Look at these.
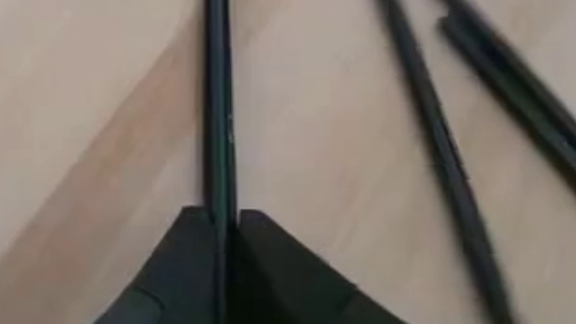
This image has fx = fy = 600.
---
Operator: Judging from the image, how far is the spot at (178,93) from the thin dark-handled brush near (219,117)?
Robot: Approximately 1.0cm
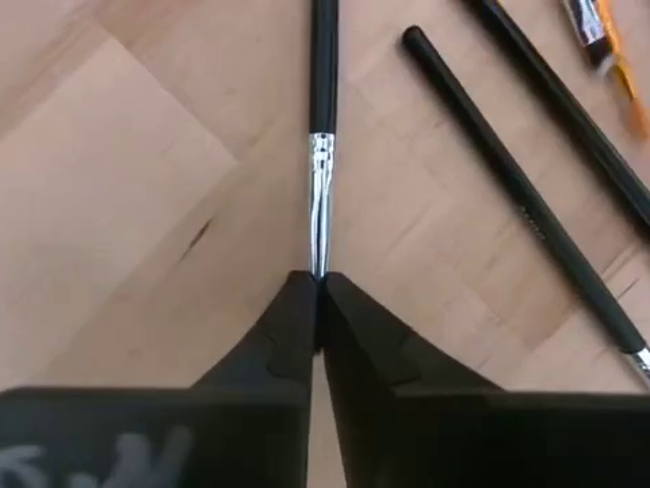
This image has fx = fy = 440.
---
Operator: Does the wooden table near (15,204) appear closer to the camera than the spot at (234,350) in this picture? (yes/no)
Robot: No
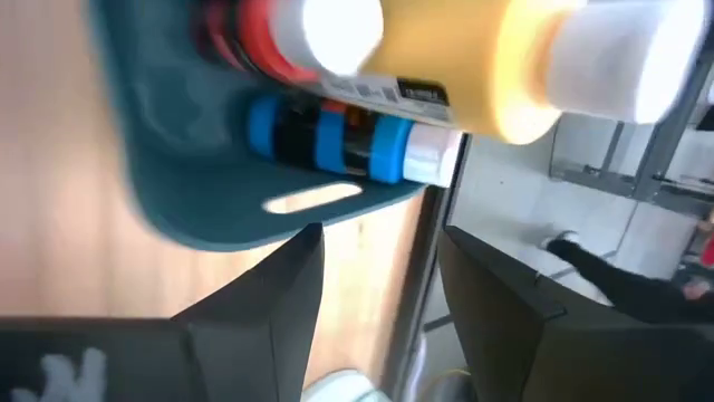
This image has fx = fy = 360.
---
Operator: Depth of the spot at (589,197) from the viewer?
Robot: Approximately 288.2cm
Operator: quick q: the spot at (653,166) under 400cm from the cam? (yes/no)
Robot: Yes
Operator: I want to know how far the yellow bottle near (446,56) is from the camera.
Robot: Approximately 10.6cm
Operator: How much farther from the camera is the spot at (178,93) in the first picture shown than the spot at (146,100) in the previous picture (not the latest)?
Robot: 2.6cm
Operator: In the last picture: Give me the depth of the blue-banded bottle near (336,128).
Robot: Approximately 16.9cm
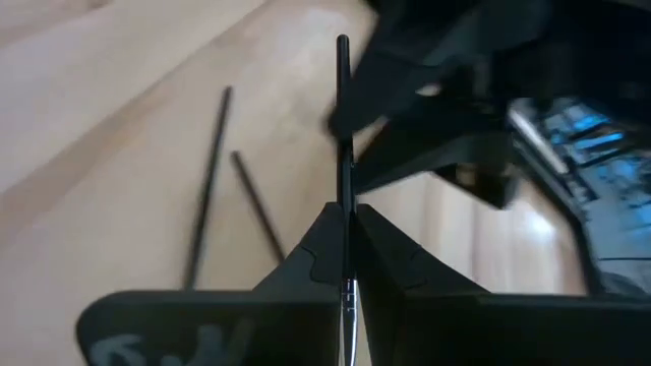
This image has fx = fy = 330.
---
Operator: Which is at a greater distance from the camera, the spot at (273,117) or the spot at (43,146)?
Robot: The spot at (273,117)
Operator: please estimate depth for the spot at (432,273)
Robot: Approximately 6.4cm
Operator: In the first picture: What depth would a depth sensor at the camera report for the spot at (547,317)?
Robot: Approximately 12.3cm
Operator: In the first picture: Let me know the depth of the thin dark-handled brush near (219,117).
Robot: Approximately 11.7cm
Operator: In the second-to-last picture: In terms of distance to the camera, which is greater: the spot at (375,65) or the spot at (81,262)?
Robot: The spot at (81,262)
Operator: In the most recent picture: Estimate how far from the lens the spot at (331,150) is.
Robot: Approximately 23.9cm
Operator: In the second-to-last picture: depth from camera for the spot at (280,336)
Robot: Approximately 6.4cm
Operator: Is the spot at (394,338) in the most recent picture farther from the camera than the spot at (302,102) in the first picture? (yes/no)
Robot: No
